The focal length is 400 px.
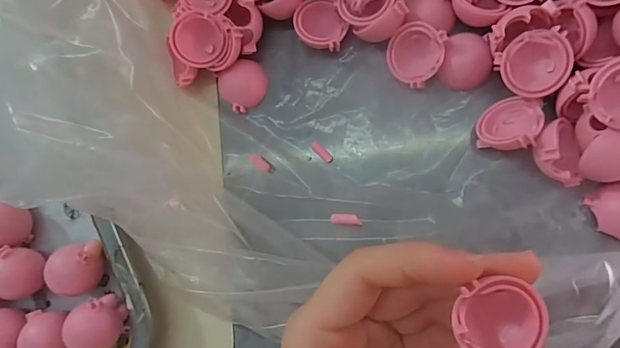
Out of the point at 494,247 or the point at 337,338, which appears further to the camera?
the point at 494,247

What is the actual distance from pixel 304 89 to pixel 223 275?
11.2 centimetres

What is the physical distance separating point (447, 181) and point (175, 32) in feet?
0.529

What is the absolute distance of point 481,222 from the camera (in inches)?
7.89

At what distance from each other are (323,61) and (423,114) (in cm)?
6.4

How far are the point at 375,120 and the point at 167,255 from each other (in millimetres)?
133

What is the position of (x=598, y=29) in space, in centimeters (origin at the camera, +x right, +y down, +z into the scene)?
(13.2, -6.6, 18.1)

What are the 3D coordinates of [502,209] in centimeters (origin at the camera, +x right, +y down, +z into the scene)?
(9.7, 1.8, 20.0)

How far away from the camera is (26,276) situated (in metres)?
0.236

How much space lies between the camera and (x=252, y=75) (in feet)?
0.744

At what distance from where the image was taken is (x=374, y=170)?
0.214 metres

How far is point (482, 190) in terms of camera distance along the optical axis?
0.202 metres

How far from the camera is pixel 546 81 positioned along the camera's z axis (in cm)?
18.7

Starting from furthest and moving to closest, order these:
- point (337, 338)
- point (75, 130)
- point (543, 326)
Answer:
point (75, 130), point (337, 338), point (543, 326)

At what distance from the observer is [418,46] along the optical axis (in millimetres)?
209

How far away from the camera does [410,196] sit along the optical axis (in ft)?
0.686

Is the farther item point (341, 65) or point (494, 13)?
point (341, 65)

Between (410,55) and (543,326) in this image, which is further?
(410,55)

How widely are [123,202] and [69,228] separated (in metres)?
0.082

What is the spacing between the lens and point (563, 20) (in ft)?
0.597

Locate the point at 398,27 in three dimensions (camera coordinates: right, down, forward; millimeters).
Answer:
(45, -75, 202)

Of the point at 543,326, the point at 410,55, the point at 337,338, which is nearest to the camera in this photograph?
the point at 543,326

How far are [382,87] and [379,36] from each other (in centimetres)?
2.7
